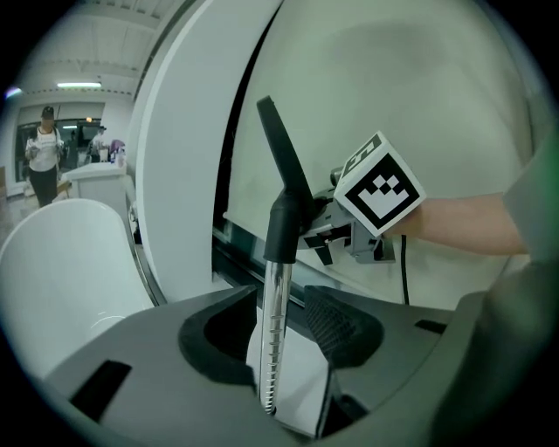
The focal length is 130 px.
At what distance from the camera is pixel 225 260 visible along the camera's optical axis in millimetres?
613

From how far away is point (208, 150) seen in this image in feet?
0.991

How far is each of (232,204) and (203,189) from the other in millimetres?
99

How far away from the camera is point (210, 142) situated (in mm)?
297

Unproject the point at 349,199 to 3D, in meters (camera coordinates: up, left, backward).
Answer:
(0.019, -0.056, -0.100)

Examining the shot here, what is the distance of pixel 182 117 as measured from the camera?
208 millimetres

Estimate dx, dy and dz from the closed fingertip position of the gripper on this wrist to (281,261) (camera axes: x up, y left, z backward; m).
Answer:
(0.013, 0.007, -0.024)

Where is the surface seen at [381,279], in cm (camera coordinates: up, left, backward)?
(-10.6, -18.4, -19.7)

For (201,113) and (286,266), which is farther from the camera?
(201,113)

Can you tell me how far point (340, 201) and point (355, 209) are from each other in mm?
14

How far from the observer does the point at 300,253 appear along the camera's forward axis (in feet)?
0.879

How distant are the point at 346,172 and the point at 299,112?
0.210m

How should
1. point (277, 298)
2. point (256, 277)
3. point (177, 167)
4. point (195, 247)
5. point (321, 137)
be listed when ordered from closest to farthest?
point (277, 298) < point (321, 137) < point (177, 167) < point (195, 247) < point (256, 277)

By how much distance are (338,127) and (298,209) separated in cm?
18.3

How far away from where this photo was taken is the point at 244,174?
1.113 ft

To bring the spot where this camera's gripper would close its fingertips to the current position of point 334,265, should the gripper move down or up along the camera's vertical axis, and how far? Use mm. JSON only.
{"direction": "down", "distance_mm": 32}

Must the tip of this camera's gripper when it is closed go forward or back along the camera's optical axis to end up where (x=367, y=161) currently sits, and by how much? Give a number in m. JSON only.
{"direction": "back", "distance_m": 0.028}

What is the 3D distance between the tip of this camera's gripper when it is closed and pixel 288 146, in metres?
0.132

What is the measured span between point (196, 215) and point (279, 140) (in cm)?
34.1

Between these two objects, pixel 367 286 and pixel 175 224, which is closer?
pixel 367 286

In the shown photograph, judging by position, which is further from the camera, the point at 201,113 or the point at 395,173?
the point at 201,113

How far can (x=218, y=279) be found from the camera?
1.766 feet

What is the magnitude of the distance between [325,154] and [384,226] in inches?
6.83

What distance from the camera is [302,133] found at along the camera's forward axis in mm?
229

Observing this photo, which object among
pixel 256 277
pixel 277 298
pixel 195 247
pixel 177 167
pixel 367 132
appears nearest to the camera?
pixel 277 298

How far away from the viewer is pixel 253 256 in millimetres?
631

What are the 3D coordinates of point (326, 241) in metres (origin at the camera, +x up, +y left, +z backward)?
(-0.024, -0.056, -0.158)
